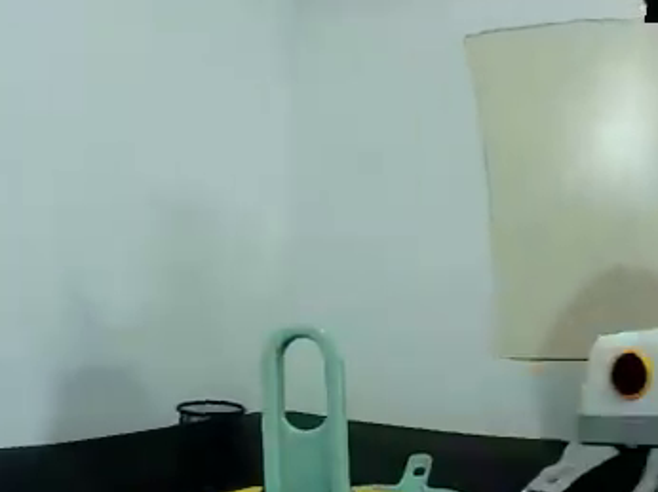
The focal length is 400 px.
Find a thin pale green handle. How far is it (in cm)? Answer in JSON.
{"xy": [307, 477], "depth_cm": 9.6}
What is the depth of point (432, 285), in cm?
78.3
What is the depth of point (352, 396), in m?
0.87
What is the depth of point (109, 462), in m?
0.47
